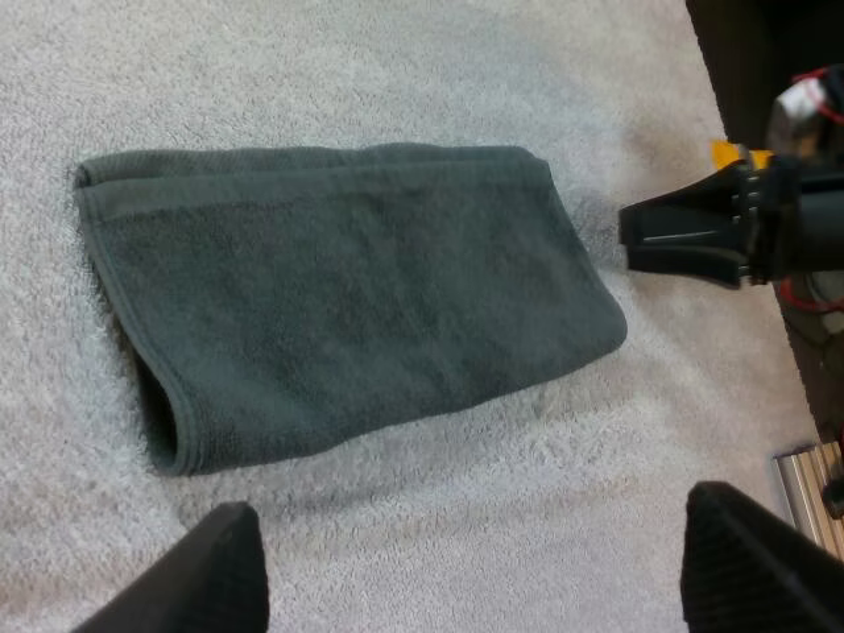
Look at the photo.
Question: Give me the width of the whole towel at (344, 292), please.
A. 87 mm
B. 140 mm
Answer: B.

Question: For this image, determine the depth of the whole towel at (344, 292).
A. 176 mm
B. 377 mm
Answer: B.

